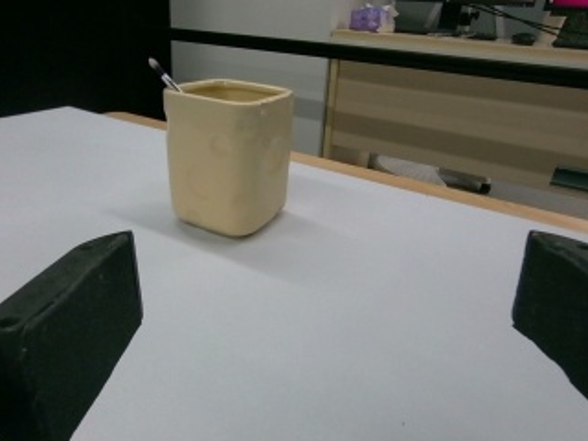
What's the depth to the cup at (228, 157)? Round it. 28 centimetres.
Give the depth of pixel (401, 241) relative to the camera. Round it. 34 centimetres.
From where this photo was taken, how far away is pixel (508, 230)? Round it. 37 centimetres.
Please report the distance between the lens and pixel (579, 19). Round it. 153 centimetres.
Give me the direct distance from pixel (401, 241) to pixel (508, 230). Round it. 11 centimetres.
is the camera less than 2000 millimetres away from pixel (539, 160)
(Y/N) Y.
